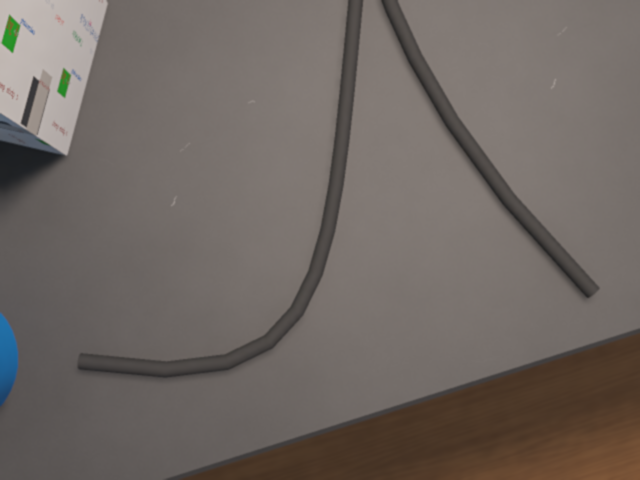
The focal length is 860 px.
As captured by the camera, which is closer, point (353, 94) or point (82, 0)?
point (82, 0)

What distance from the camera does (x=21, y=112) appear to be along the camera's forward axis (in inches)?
11.01

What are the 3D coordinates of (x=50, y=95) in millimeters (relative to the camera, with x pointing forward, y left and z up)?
(301, 95, 51)

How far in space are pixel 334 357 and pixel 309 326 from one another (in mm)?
15

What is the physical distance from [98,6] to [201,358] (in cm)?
14.0

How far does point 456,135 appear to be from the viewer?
0.329m

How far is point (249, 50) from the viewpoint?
1.107 feet

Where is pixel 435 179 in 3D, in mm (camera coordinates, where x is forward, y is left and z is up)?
(333, -45, 23)

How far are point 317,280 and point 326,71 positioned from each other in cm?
8.3

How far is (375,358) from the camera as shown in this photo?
326mm

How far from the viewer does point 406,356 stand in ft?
1.070

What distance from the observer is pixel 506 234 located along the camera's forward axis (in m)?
0.331

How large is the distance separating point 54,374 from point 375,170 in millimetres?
146

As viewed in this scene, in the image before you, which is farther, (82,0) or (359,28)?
(359,28)

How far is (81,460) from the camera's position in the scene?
0.323 m

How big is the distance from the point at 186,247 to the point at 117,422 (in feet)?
0.233

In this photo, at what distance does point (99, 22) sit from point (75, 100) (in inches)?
1.30

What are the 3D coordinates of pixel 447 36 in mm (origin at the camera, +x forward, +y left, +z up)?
(338, -50, 80)

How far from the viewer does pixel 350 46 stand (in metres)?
0.331

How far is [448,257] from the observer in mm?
330
